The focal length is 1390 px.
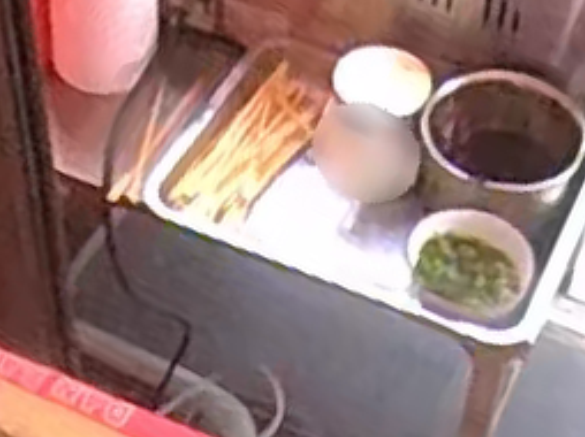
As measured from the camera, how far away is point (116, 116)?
1.364m

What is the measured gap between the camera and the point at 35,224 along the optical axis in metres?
1.018

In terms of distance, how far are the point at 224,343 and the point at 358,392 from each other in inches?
6.92

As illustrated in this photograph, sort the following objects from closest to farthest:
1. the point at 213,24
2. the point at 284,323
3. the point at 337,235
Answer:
the point at 337,235 < the point at 213,24 < the point at 284,323

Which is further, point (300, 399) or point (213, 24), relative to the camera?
point (300, 399)

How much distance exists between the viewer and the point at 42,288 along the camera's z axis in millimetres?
1056

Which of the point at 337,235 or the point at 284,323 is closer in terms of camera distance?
the point at 337,235

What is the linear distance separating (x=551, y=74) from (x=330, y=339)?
53.4cm

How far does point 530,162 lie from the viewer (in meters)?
1.238

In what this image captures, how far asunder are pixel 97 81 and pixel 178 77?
0.088 meters

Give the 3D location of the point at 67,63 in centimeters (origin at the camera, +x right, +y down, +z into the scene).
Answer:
(-21.6, -15.0, 135.5)

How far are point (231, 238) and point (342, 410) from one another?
0.502m

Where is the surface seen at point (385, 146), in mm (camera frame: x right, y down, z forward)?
(86, -67, 1279)

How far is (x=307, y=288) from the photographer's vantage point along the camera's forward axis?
5.532 ft

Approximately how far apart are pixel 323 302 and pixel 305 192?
1.388 ft

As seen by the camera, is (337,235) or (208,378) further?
(208,378)

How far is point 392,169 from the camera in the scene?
1273 mm

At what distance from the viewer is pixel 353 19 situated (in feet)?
4.537

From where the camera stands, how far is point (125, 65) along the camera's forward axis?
1363 mm

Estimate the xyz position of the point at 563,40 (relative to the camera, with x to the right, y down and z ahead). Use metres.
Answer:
(0.257, -0.170, 1.304)

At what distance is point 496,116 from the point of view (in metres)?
1.255

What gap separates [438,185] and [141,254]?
51.4cm

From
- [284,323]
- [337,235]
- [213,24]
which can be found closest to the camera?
[337,235]
